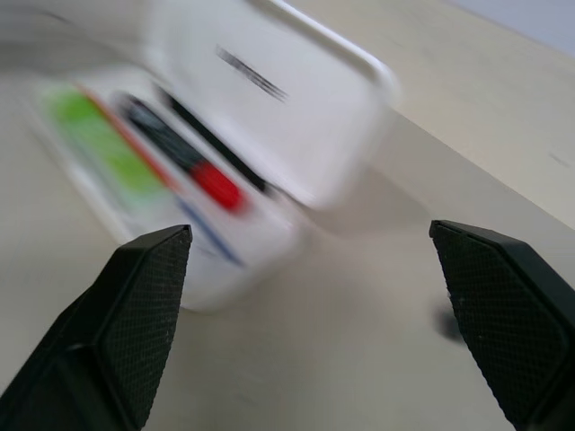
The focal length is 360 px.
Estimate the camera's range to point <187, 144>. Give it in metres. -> About 0.226 m.
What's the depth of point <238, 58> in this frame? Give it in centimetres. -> It's about 22.3 cm away.
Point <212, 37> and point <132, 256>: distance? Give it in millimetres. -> roughly 204 mm
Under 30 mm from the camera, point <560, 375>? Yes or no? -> no
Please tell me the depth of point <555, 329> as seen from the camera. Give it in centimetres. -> 5.8 cm or so.
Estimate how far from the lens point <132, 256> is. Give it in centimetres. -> Estimated at 7.3 cm.
